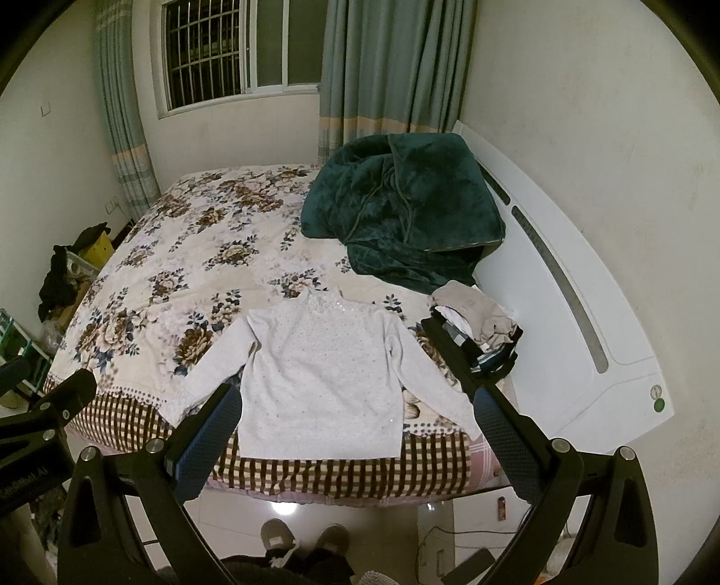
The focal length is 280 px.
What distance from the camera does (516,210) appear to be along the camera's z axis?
88.5 centimetres

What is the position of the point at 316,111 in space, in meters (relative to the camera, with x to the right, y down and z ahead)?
(-0.290, -1.303, 1.557)

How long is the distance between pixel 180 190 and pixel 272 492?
71.81 inches

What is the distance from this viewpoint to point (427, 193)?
1.04 meters

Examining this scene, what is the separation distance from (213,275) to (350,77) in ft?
4.64

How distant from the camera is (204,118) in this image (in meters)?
1.52

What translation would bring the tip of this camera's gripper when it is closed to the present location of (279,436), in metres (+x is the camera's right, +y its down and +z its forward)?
(-0.200, 0.300, 0.495)

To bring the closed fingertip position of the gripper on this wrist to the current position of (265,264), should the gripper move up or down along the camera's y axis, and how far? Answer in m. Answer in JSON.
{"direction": "up", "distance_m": 0.189}

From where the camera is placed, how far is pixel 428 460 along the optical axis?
616 millimetres

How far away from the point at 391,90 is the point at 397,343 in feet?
5.18

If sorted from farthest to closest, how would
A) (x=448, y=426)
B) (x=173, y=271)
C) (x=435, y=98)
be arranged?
(x=435, y=98)
(x=173, y=271)
(x=448, y=426)

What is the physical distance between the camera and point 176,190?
1.48m

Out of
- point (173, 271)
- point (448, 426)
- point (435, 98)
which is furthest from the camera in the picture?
point (435, 98)

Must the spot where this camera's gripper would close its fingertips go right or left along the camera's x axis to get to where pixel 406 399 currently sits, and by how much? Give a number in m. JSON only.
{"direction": "right", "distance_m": 0.131}

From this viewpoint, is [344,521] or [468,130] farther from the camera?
[468,130]

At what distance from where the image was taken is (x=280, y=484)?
558 mm

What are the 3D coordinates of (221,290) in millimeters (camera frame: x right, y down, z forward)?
(-506, -48, 941)

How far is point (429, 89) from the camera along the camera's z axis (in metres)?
1.33

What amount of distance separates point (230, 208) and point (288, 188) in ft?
1.10

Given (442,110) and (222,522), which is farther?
(442,110)

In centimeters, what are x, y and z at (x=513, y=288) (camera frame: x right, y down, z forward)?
(54.5, -5.2, 87.4)

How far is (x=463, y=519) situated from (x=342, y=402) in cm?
48.0

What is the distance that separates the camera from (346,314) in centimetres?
89.6

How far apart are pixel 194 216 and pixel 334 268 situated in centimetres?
87.8

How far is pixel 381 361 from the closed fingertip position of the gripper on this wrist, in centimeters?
67.5

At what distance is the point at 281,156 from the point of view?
5.959ft

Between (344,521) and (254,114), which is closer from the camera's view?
(344,521)
